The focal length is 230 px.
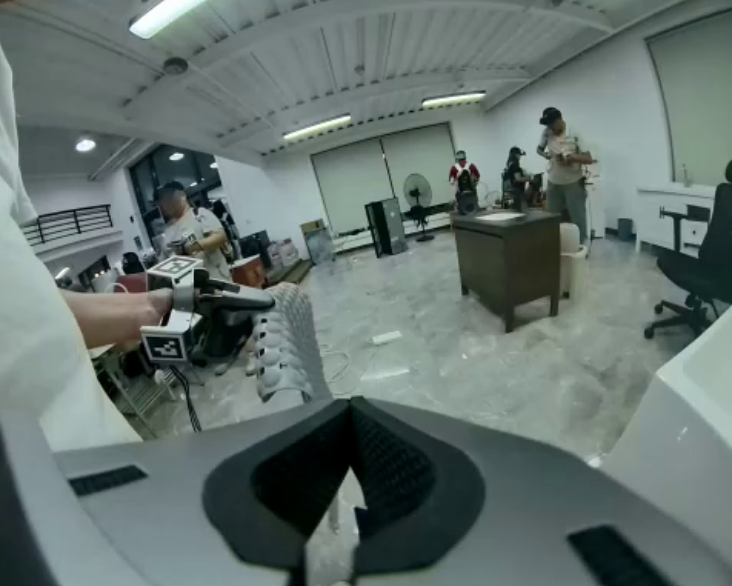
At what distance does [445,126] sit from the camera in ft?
14.754

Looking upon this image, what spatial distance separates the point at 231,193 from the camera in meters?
5.001

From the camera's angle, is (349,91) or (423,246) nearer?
(349,91)

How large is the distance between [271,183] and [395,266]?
12.319 ft

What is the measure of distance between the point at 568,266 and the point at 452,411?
1427mm

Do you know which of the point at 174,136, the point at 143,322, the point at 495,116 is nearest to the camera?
the point at 143,322

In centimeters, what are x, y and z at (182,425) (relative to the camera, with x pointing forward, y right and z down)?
(126.7, -130.4, 96.3)

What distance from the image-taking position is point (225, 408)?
1.428 metres

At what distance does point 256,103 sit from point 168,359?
3725mm

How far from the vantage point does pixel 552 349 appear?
1201 mm

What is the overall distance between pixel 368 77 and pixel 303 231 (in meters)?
3.402

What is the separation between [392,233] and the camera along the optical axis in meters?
4.150

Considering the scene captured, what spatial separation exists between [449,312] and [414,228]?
3742mm

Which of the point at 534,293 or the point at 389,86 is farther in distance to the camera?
the point at 389,86

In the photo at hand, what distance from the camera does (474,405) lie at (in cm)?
106.5

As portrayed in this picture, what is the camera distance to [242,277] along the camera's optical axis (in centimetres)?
286.0

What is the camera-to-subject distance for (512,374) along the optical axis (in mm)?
1158

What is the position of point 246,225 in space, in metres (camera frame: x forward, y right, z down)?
(5.289, -2.973, -1.699)

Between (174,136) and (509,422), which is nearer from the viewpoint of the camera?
(509,422)

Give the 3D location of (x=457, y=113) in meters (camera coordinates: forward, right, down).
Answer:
(4.277, 2.091, -3.995)

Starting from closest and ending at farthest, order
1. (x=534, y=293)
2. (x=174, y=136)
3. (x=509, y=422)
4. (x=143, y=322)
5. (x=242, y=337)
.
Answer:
(x=143, y=322)
(x=242, y=337)
(x=509, y=422)
(x=534, y=293)
(x=174, y=136)

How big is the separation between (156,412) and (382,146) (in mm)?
5807

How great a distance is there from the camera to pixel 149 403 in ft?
4.647
